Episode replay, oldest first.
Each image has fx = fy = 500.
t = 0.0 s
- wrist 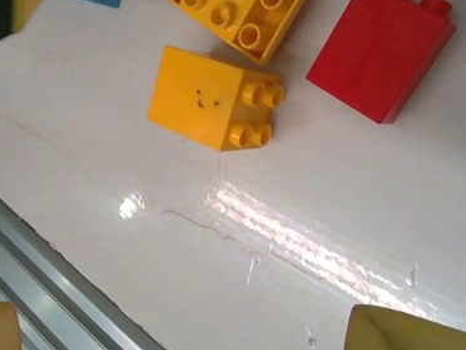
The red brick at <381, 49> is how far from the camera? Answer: The image puts the red brick at <381, 49> at a depth of 16.8 centimetres.
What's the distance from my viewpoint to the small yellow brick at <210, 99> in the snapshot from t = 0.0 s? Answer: Seen from the camera, the small yellow brick at <210, 99> in the snapshot from t = 0.0 s lies at a depth of 18.5 centimetres.
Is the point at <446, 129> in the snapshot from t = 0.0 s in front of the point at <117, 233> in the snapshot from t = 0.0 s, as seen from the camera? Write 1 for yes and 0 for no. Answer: 1
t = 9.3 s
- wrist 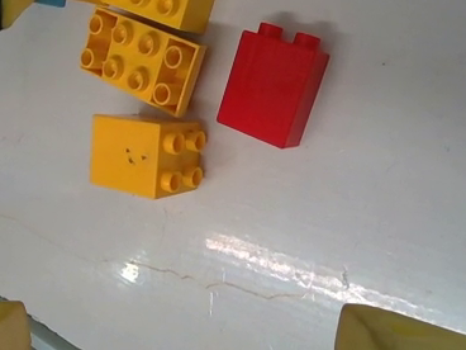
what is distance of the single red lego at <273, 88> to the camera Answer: From where the picture was taken, the single red lego at <273, 88> is about 18.9 centimetres away.
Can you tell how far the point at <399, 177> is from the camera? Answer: The distance from the camera to the point at <399, 177> comes out to 18.6 centimetres.
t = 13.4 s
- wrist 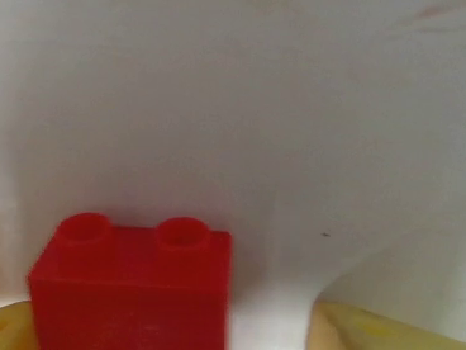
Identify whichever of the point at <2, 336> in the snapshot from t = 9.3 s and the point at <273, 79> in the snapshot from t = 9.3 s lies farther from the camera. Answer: Of the point at <2, 336> in the snapshot from t = 9.3 s and the point at <273, 79> in the snapshot from t = 9.3 s, the more remote from the camera is the point at <273, 79> in the snapshot from t = 9.3 s.
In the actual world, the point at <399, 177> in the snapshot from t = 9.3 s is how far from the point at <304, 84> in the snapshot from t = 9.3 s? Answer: distance from the point at <399, 177> in the snapshot from t = 9.3 s to the point at <304, 84> in the snapshot from t = 9.3 s is roughly 4.8 centimetres
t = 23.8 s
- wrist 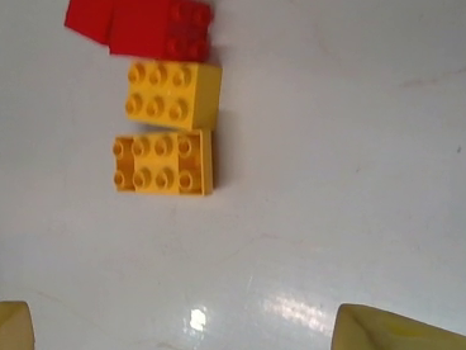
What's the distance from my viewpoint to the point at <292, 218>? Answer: The estimated depth of the point at <292, 218> from the camera is 22.9 centimetres.
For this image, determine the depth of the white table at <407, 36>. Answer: The white table at <407, 36> appears at a camera distance of 19.4 centimetres.
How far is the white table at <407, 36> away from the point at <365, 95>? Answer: The estimated distance from the point at <365, 95> to the white table at <407, 36> is 2.7 centimetres.
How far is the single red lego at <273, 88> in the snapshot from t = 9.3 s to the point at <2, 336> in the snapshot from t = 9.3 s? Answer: Between the single red lego at <273, 88> in the snapshot from t = 9.3 s and the point at <2, 336> in the snapshot from t = 9.3 s, the distance is 13.6 centimetres.
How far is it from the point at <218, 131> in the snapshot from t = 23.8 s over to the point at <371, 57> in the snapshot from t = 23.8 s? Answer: The point at <371, 57> in the snapshot from t = 23.8 s lies at a distance from the point at <218, 131> in the snapshot from t = 23.8 s of about 8.2 centimetres.
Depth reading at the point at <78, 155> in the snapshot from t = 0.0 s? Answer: The point at <78, 155> in the snapshot from t = 0.0 s sits 27.1 centimetres from the camera.
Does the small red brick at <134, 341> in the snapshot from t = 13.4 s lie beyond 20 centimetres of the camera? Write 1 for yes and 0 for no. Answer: 0
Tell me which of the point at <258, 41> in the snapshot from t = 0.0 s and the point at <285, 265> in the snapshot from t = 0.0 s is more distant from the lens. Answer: Between the point at <285, 265> in the snapshot from t = 0.0 s and the point at <258, 41> in the snapshot from t = 0.0 s, the one that lies farther from the camera is the point at <285, 265> in the snapshot from t = 0.0 s.
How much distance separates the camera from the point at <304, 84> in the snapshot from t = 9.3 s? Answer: Looking through the camera, the point at <304, 84> in the snapshot from t = 9.3 s is about 18.3 centimetres away.
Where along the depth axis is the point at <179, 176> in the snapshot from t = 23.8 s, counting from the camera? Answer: The camera sees the point at <179, 176> in the snapshot from t = 23.8 s at a depth of 23.8 centimetres.
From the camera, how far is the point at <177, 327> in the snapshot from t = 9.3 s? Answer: The camera sees the point at <177, 327> in the snapshot from t = 9.3 s at a depth of 24.5 centimetres.
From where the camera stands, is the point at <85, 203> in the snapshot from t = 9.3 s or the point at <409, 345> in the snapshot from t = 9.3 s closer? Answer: The point at <85, 203> in the snapshot from t = 9.3 s and the point at <409, 345> in the snapshot from t = 9.3 s differ in depth, and the closer of them is the point at <409, 345> in the snapshot from t = 9.3 s.
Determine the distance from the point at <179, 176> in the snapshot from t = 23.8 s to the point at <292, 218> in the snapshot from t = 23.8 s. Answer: The straight-line distance between the point at <179, 176> in the snapshot from t = 23.8 s and the point at <292, 218> in the snapshot from t = 23.8 s is 5.6 centimetres.
